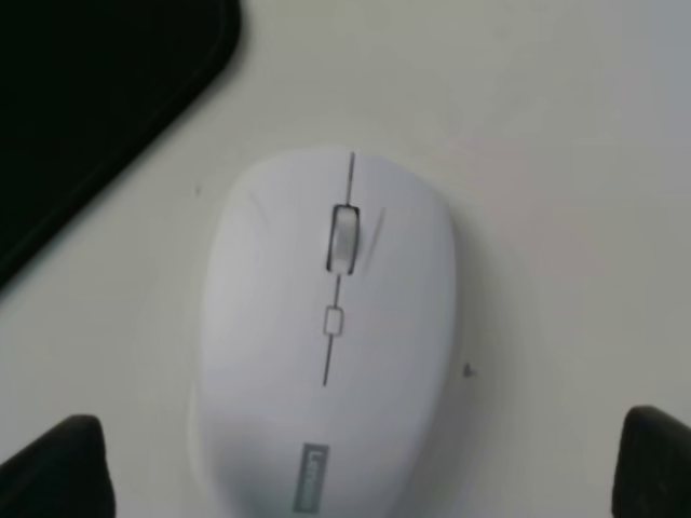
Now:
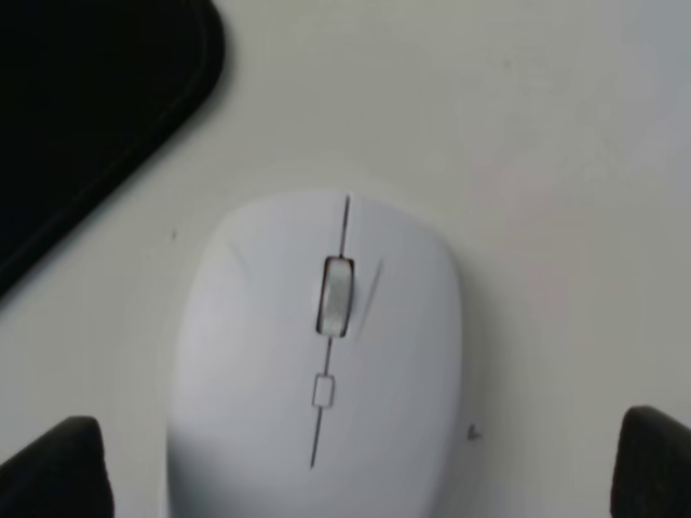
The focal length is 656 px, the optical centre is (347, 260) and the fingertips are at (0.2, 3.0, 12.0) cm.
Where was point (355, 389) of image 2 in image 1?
[361, 321]
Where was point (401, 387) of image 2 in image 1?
[402, 321]
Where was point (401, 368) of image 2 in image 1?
[402, 304]
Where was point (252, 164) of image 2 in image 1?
[266, 127]
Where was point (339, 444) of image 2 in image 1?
[347, 369]
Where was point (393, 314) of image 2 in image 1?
[395, 256]
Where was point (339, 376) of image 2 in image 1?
[347, 309]
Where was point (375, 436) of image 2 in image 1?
[379, 363]
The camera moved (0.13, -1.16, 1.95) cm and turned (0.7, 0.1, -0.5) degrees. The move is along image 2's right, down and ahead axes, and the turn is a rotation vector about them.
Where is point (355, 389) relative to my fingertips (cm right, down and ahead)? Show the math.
In image 1: (361, 321)
Lens distortion: small
With the camera's turn undone = (361, 321) rotated by (-0.7, -0.1, 0.5) degrees = (359, 329)
Parallax in y = 329 - 389 = -60 px
Pixels from centre = 329 - 260 = 69 px
Depth = (focal length × move down - pixels from centre × move ahead) / parallax = (656 × (-1.16) - 69 × 1.95) / (-60) = (-760.96 - 134.55) / (-60) = -895.51 / (-60) = 14.9 cm
Right of the camera = (x - centre x) × depth / focal length = (355 - 347) × 14.9 / 656 = 0.2 cm
Down from the camera = (y - centre y) × depth / focal length = (389 - 260) × 14.9 / 656 = 2.9 cm
Offset = (right, down, depth) - fingertips = (0.2, 2.9, 14.9) - (0.2, 3.0, 12.0) = (0.0, -0.1, 2.9) cm
Between the fingers? no
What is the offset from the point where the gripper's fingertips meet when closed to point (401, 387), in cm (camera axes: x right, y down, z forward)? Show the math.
In image 1: (402, 321)
Lens distortion: small
With the camera's turn undone = (402, 321) rotated by (-0.7, -0.1, 0.5) degrees = (400, 330)
Parallax in y = 330 - 387 = -57 px
Pixels from centre = 330 - 260 = 70 px
Depth = (focal length × move down - pixels from centre × move ahead) / parallax = (656 × (-1.16) - 70 × 1.95) / (-57) = (-760.96 - 136.5) / (-57) = -897.46 / (-57) = 15.7 cm
Right of the camera = (x - centre x) × depth / focal length = (401 - 347) × 15.7 / 656 = 1.3 cm
Down from the camera = (y - centre y) × depth / focal length = (387 - 260) × 15.7 / 656 = 3.0 cm
Offset = (right, down, depth) - fingertips = (1.3, 3.0, 15.7) - (0.2, 3.0, 12.0) = (1.1, 0.0, 3.7) cm
Between the fingers? no
